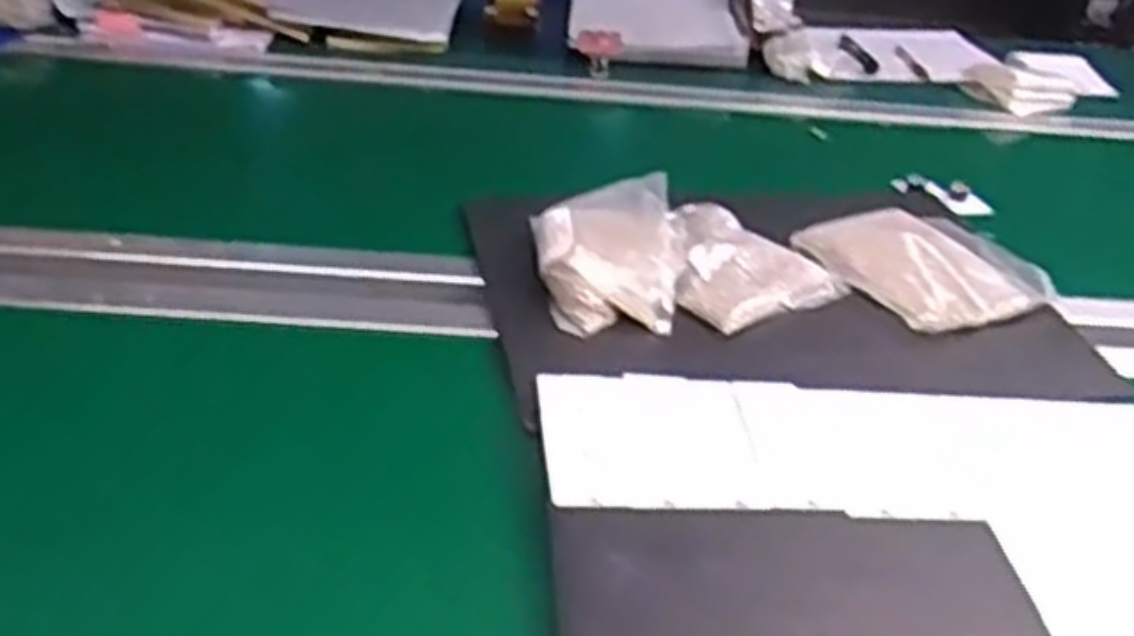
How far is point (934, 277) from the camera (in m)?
1.044
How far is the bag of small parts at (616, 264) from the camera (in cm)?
99.9
